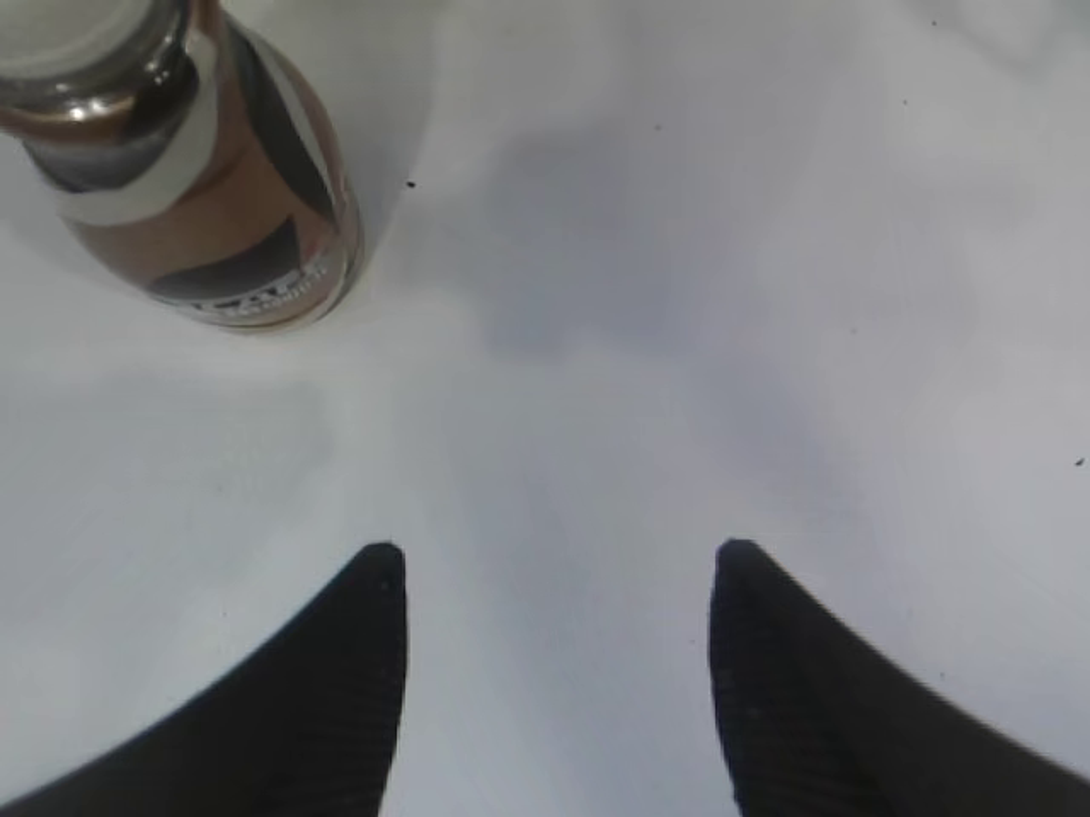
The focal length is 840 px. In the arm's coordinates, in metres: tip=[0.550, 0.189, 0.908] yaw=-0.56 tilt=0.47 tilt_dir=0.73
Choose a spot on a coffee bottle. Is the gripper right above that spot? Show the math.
Coffee bottle: pixel (189, 162)
Where the gripper would land: (493, 524)
Gap right in the picture ≈ -0.057 m
Gap up in the picture ≈ 0.066 m
Picture right, in the arm's axes = (cos(yaw), sin(yaw)) = (cos(-0.56), sin(-0.56)) = (0.847, -0.531)
Picture up, in the arm's axes = (-sin(yaw), cos(yaw)) = (0.531, 0.847)
Move = gap right * picture right + gap up * picture up = -0.057 * (0.847, -0.531) + 0.066 * (0.531, 0.847) = (-0.013, 0.086) m
New position = tip + move = (0.550, 0.189) + (-0.013, 0.086) = (0.537, 0.275) m
Length of the move = sqrt((-0.013)^2 + 0.086^2) = 0.087 m
Lined up (within 0.02 m)? 0.087 >= 0.02, so no
